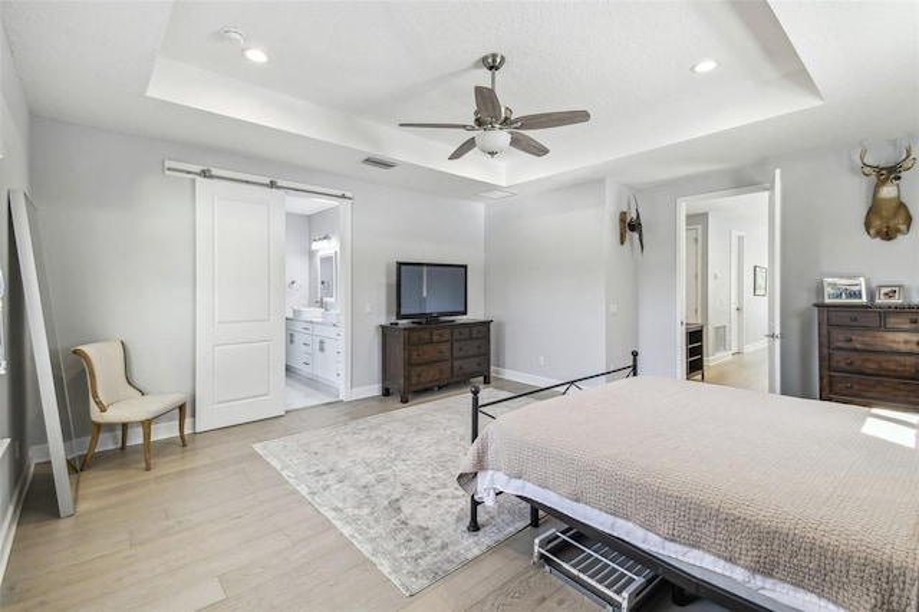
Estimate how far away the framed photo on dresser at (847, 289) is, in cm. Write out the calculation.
Edges: (823, 289), (866, 289)
True size ≈ 37.6 cm
Size in the image = 866 - 823 = 43 px
Focal length ≈ 420 px
Distance = focal length · true size / size in the image = 420 · 37.6 / 43 = 367.3 cm
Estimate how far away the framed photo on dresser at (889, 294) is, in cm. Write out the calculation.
Edges: (875, 294), (903, 294)
True size ≈ 23.6 cm
Size in the image = 903 - 875 = 28 px
Distance = focal length · true size / size in the image = 420 · 23.6 / 28 = 354.0 cm
